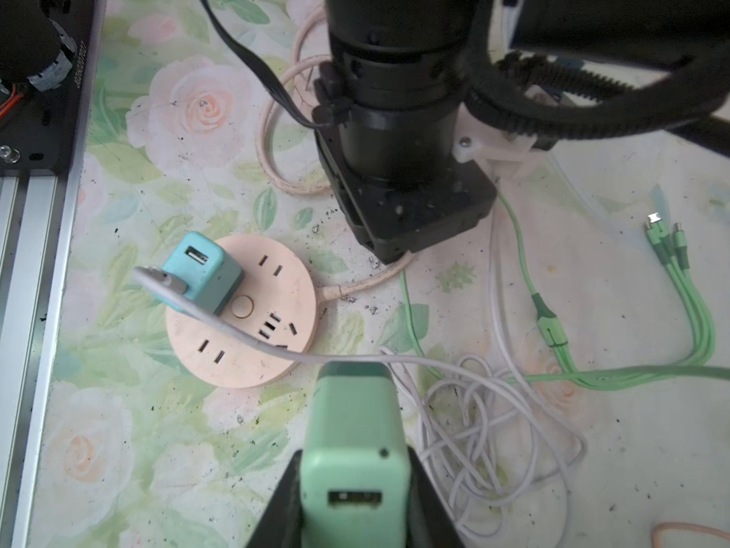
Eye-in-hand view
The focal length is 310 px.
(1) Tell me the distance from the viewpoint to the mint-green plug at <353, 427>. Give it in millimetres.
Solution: Looks like 75 millimetres.
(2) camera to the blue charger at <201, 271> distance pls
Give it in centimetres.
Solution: I'd estimate 17.5 centimetres.
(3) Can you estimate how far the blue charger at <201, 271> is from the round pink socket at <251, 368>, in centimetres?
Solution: The distance is about 6.8 centimetres.
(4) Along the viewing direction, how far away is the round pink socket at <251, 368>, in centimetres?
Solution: Looks like 19.9 centimetres.
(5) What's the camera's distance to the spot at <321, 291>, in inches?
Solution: I'd estimate 9.6 inches.
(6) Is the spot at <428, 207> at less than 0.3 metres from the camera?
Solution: yes
